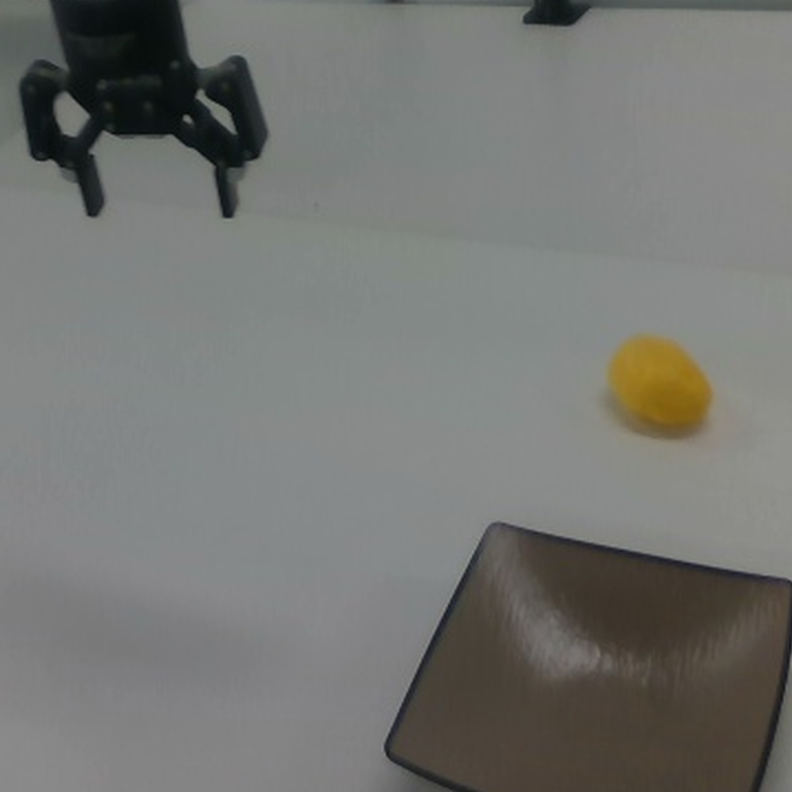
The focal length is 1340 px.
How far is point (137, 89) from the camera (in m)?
0.809
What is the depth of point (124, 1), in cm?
75.8
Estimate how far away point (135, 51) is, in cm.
76.9
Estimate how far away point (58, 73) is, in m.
0.828
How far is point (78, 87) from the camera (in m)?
0.817
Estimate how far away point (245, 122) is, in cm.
80.6
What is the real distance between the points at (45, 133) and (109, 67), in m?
0.090
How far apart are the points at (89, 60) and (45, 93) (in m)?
0.068
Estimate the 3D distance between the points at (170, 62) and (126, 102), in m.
0.041
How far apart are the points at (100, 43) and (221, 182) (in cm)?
12.3
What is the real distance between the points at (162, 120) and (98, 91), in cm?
4.3
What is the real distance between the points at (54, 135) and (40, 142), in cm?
1.7
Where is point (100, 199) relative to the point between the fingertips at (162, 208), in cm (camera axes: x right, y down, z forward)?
-4.2, -0.7, 1.2
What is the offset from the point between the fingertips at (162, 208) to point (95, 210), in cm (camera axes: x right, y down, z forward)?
-4.4, 0.1, 0.5
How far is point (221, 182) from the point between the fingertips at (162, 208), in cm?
5.6
